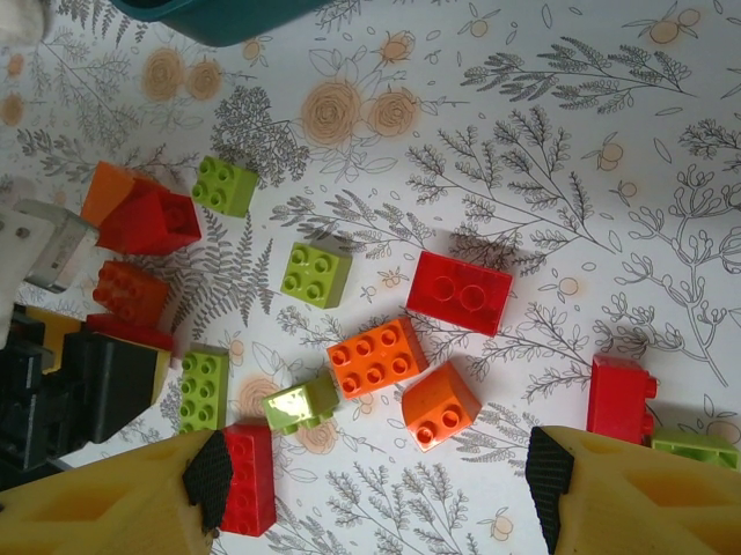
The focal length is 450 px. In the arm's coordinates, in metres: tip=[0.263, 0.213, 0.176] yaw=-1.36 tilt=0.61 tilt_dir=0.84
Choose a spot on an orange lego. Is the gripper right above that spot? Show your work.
Orange lego: at (384, 355)
Going straight down, the gripper lands at: (491, 354)
Error right in the image ≈ -0.054 m
Error up in the image ≈ 0.000 m
Image right, in the arm's axes = (cos(yaw), sin(yaw)) = (cos(-1.36), sin(-1.36)) = (0.209, -0.978)
Image up, in the arm's axes = (-sin(yaw), cos(yaw)) = (0.978, 0.209)
Move = error right * image right + error up * image up = -0.054 * (0.209, -0.978) + 0.000 * (0.978, 0.209) = (-0.011, 0.053) m
Target = tip + move = (0.263, 0.213) + (-0.011, 0.053) = (0.252, 0.266) m
Length of the move = sqrt((-0.011)^2 + 0.053^2) = 0.054 m
Lined up (within 0.02 m)? 0.054 >= 0.02, so no
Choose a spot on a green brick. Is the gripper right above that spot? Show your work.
Green brick: at (315, 278)
Going straight down, the gripper lands at: (491, 354)
Error right in the image ≈ -0.095 m
Error up in the image ≈ 0.044 m
Image right, in the arm's axes = (cos(yaw), sin(yaw)) = (cos(-1.36), sin(-1.36)) = (0.209, -0.978)
Image up, in the arm's axes = (-sin(yaw), cos(yaw)) = (0.978, 0.209)
Move = error right * image right + error up * image up = -0.095 * (0.209, -0.978) + 0.044 * (0.978, 0.209) = (0.023, 0.102) m
Target = tip + move = (0.263, 0.213) + (0.023, 0.102) = (0.286, 0.315) m
Length of the move = sqrt(0.023^2 + 0.102^2) = 0.105 m
Lined up (within 0.02 m)? 0.105 >= 0.02, so no
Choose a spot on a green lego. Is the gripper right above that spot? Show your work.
Green lego: at (305, 405)
Going straight down, the gripper lands at: (491, 354)
Error right in the image ≈ -0.097 m
Error up in the image ≈ -0.027 m
Image right, in the arm's axes = (cos(yaw), sin(yaw)) = (cos(-1.36), sin(-1.36)) = (0.209, -0.978)
Image up, in the arm's axes = (-sin(yaw), cos(yaw)) = (0.978, 0.209)
Move = error right * image right + error up * image up = -0.097 * (0.209, -0.978) + (-0.027) * (0.978, 0.209) = (-0.047, 0.089) m
Target = tip + move = (0.263, 0.213) + (-0.047, 0.089) = (0.216, 0.302) m
Length of the move = sqrt((-0.047)^2 + 0.089^2) = 0.101 m
Lined up (within 0.02 m)? 0.101 >= 0.02, so no
